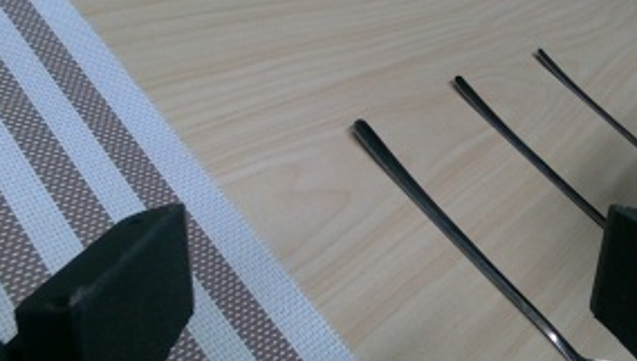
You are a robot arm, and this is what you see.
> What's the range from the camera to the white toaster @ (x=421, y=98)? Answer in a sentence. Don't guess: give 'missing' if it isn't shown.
missing
